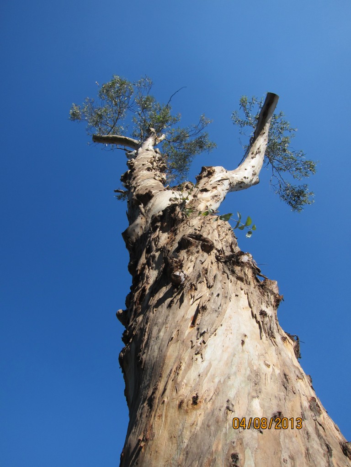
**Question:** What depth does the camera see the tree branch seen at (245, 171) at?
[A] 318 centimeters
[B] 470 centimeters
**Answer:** B

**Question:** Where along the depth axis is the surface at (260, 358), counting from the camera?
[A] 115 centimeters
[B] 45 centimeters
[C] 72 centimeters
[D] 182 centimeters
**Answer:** D

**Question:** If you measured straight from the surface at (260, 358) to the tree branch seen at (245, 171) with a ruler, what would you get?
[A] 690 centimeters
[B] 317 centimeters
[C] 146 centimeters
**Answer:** B

